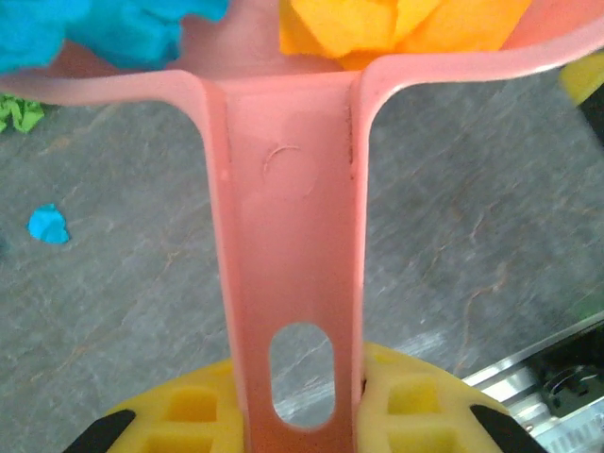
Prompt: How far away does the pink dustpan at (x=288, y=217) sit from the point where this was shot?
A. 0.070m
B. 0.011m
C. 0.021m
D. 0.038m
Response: A

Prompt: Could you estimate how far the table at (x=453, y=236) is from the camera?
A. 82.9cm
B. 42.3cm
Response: B

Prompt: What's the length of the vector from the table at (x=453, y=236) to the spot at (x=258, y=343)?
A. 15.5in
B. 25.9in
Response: A

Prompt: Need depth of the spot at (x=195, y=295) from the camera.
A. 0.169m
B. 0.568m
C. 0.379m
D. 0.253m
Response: C

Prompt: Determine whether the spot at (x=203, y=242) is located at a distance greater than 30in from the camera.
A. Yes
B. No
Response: B

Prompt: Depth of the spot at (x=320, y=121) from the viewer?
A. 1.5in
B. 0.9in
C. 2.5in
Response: C

